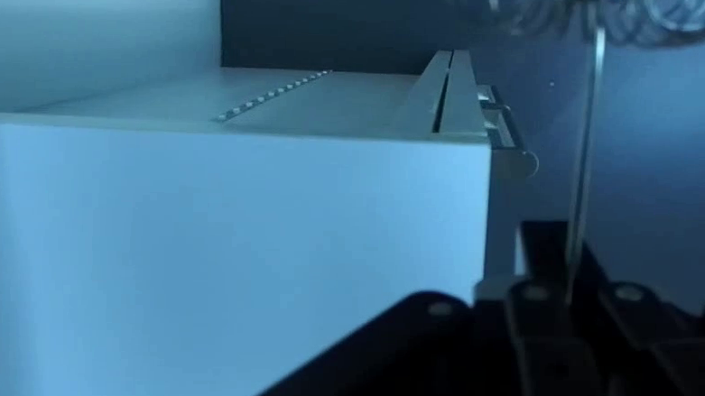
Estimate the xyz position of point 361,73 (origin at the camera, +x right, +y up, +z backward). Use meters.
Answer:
(0.012, 0.159, -0.840)

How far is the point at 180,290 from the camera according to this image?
10.63 inches

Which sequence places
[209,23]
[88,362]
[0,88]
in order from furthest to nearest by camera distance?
[209,23], [0,88], [88,362]

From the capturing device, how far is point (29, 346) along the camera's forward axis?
11.16 inches

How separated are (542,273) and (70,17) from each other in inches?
19.91

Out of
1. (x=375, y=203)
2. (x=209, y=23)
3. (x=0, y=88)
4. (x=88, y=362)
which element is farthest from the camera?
(x=209, y=23)

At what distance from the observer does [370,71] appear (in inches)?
33.53

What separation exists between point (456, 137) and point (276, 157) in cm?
6.8

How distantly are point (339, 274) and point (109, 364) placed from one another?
103 millimetres

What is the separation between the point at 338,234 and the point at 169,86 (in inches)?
17.54

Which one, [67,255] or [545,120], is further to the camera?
[545,120]

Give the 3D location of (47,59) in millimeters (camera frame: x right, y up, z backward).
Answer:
(-224, 104, -511)

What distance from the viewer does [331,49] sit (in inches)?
33.41

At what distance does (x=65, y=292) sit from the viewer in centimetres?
27.5

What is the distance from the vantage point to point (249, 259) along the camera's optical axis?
263mm

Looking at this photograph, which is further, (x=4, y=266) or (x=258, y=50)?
(x=258, y=50)

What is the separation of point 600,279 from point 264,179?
152mm

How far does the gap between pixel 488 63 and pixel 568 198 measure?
212 millimetres

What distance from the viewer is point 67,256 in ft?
0.89

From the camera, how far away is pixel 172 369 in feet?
0.92

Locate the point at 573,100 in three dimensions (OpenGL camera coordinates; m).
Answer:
(0.286, 0.126, -0.831)

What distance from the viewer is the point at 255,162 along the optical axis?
25.0cm

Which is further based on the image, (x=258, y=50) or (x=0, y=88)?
(x=258, y=50)
